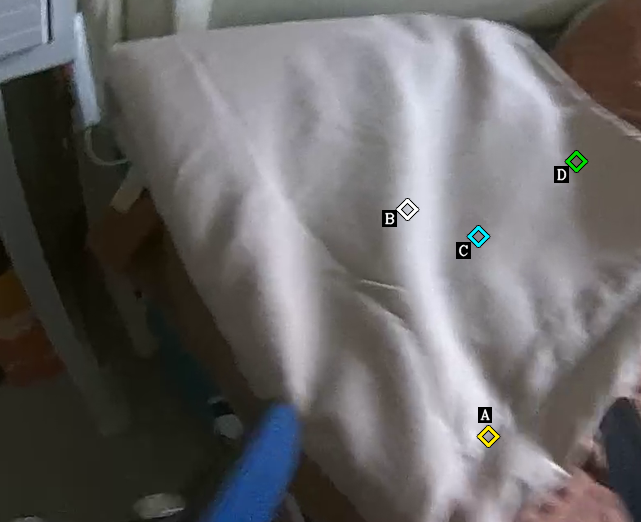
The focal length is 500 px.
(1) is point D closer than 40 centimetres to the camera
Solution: Yes
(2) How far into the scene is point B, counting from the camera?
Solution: 21.9 centimetres
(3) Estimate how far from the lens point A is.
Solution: 17.0 centimetres
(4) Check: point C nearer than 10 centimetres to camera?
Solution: No
